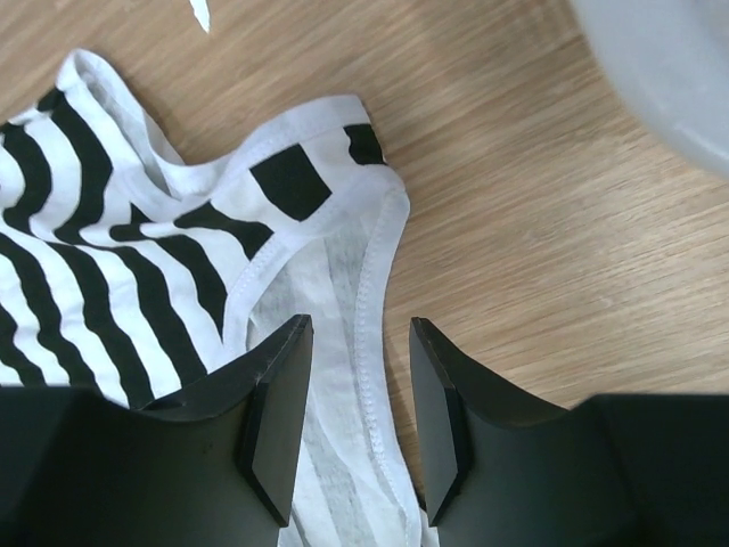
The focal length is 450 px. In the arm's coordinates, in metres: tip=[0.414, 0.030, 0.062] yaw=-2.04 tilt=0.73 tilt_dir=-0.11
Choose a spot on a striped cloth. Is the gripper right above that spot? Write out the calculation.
Striped cloth: at (150, 267)
Spot straight below the gripper: (391, 294)
Gap right in the image ≈ -0.120 m
Gap up in the image ≈ 0.005 m
Image right, in the arm's axes = (cos(yaw), sin(yaw)) = (cos(-2.04), sin(-2.04)) = (-0.452, -0.892)
Image up, in the arm's axes = (-sin(yaw), cos(yaw)) = (0.892, -0.452)
Move = gap right × image right + gap up × image up = -0.120 × (-0.452, -0.892) + 0.005 × (0.892, -0.452) = (0.059, 0.105) m
New position = tip + move = (0.414, 0.030) + (0.059, 0.105) = (0.473, 0.135) m
Length of the move = √(0.059² + 0.105²) = 0.120 m
Lined up (within 0.02 m)? 0.120 ≥ 0.02, so no
